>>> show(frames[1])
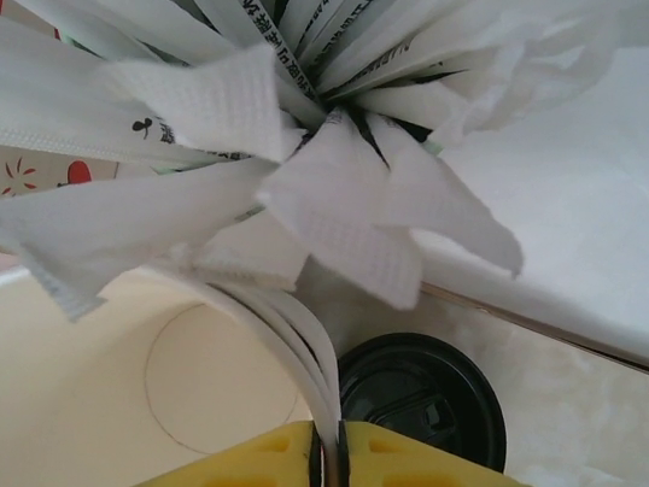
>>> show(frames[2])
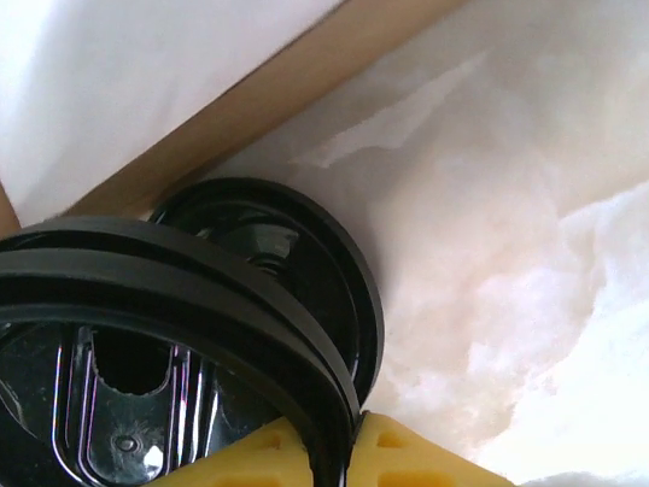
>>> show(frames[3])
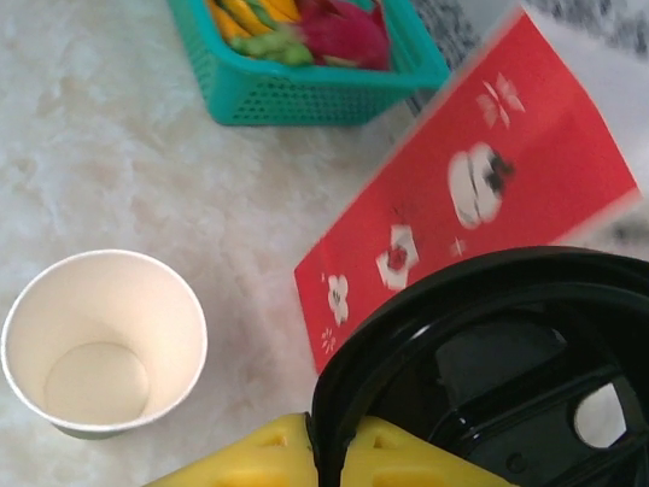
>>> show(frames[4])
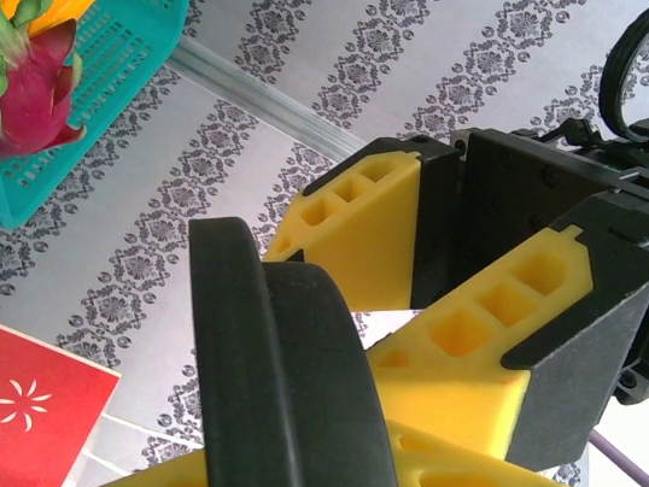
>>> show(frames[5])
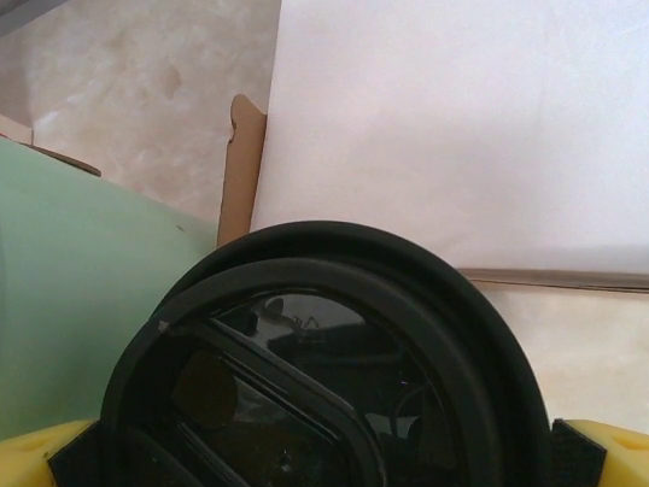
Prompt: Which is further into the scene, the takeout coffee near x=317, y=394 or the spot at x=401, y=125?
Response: The spot at x=401, y=125

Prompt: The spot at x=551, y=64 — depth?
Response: 15.8 cm

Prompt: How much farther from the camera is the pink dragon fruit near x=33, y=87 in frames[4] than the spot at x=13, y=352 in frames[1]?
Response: 25.5 cm

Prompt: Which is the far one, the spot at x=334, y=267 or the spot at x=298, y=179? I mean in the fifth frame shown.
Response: The spot at x=298, y=179

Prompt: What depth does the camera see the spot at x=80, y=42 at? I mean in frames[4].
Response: 54.2 cm

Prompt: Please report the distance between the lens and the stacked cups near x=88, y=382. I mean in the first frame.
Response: 13.2 cm

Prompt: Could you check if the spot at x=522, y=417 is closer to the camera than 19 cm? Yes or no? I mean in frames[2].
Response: Yes

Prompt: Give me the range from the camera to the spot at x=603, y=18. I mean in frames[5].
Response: 15.6 cm

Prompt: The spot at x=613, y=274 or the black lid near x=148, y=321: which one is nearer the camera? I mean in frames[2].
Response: The black lid near x=148, y=321

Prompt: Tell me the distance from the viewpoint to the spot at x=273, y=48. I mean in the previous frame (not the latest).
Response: 70.2 cm

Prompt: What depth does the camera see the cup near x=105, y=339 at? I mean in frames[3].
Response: 31.3 cm

